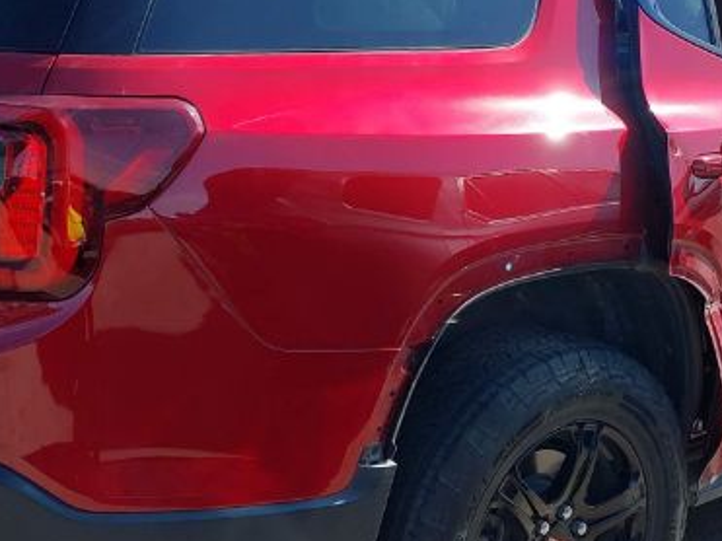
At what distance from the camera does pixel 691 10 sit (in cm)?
287

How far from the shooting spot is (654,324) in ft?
9.46

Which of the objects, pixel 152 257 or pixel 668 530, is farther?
pixel 668 530

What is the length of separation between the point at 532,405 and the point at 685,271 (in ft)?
1.62

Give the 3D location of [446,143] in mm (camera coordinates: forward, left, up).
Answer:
(2324, -156, 231)

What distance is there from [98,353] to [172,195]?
279mm

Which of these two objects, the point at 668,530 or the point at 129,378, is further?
the point at 668,530

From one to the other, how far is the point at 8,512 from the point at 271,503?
0.43 m

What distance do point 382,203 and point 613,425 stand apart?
0.80 metres

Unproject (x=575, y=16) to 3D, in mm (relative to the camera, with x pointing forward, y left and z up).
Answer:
(2628, -444, 527)

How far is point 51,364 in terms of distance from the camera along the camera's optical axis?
2.12m

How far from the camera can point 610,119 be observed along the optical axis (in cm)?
258

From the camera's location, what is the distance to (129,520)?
2190 mm

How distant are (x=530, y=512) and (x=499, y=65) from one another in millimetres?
917

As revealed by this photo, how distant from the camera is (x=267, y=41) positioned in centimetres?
226

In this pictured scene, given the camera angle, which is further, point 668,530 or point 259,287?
point 668,530

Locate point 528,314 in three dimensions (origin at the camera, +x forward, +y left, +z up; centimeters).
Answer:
(275, -36, -9)

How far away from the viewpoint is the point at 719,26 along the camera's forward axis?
3038mm

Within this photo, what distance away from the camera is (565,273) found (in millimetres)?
2527

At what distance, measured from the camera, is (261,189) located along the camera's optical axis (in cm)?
215

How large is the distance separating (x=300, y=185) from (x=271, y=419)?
15.8 inches
